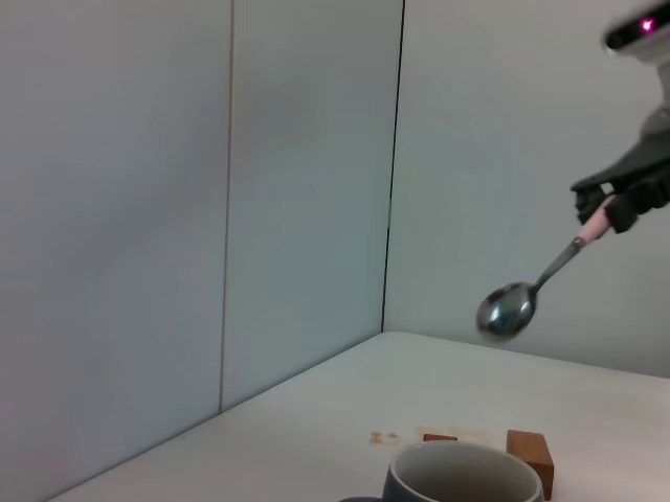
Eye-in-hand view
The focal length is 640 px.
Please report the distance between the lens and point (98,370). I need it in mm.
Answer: 487 mm
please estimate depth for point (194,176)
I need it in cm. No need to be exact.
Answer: 56 cm
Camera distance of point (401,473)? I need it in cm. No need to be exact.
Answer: 36 cm
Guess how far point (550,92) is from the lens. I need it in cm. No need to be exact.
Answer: 85 cm
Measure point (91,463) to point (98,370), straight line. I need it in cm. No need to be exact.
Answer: 7 cm
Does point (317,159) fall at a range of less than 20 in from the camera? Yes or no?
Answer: no
